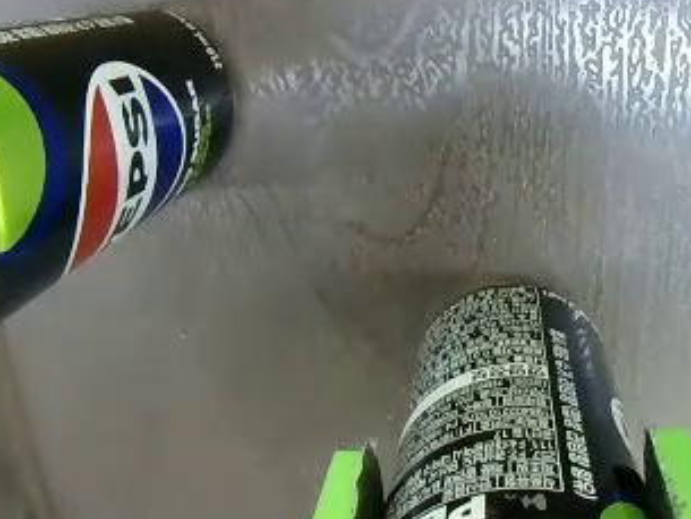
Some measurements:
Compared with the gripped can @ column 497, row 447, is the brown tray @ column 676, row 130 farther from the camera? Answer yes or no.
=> Yes.
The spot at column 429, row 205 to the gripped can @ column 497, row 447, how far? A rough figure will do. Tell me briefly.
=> About 0.09 metres.
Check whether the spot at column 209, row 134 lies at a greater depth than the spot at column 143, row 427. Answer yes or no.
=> No.
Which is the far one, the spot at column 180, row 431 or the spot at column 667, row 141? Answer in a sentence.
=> That would be the spot at column 180, row 431.
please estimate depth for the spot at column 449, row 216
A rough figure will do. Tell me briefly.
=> Close to 0.22 metres.
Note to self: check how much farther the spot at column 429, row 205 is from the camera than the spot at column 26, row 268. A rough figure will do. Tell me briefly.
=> Roughly 0.09 metres farther from the camera.
